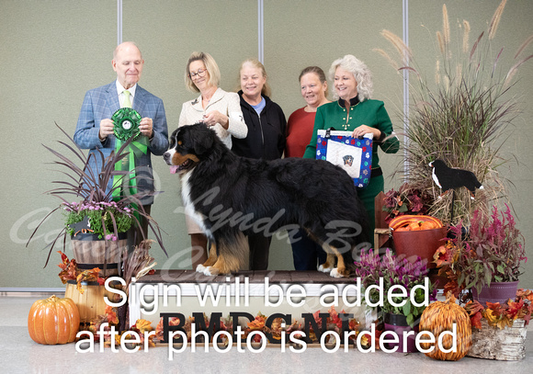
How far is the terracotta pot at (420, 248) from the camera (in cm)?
247.1
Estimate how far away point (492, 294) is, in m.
2.326
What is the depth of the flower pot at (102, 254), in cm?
269.3
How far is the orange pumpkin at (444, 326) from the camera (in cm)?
227.3
